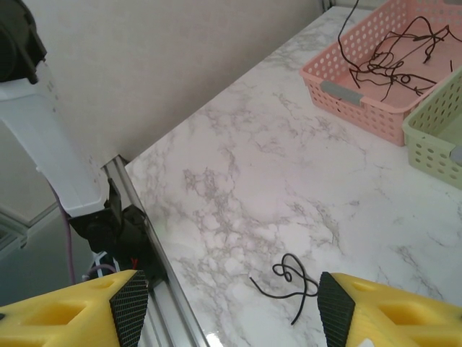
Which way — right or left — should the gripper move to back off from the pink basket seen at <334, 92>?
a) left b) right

a

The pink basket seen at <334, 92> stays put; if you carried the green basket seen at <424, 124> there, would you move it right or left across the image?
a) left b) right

a

